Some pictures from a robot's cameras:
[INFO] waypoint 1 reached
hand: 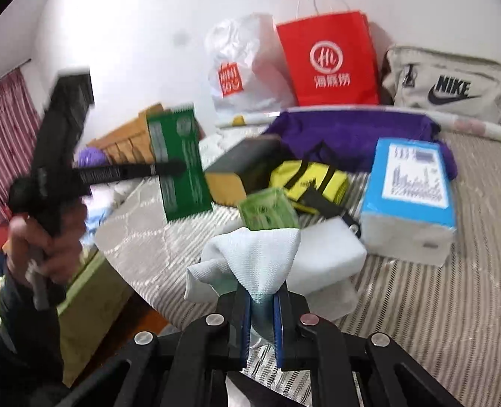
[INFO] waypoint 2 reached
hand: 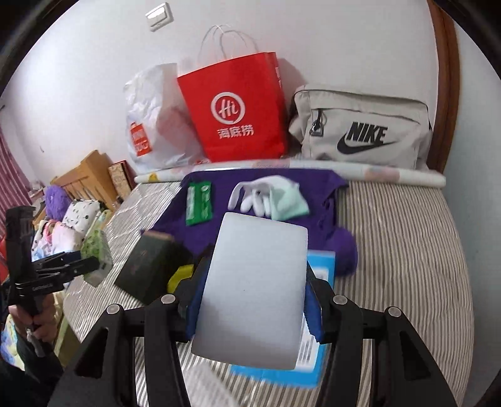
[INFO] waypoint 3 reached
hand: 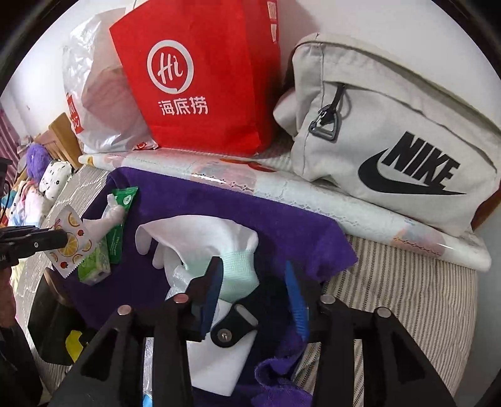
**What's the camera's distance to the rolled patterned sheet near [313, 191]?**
19.6 centimetres

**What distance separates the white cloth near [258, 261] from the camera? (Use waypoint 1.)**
10.6 centimetres

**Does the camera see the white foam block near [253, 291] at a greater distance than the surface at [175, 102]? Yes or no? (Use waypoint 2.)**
No

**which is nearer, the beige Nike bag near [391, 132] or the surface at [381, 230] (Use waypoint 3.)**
The beige Nike bag near [391, 132]

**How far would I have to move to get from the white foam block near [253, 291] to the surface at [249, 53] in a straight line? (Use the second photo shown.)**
54.4 centimetres

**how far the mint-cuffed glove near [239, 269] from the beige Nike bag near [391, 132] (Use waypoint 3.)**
19.1 centimetres

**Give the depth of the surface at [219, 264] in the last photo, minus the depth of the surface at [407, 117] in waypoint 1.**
-25.6 centimetres

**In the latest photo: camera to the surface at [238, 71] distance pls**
17.3 centimetres

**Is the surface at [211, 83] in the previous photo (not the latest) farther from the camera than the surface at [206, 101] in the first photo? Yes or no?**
No

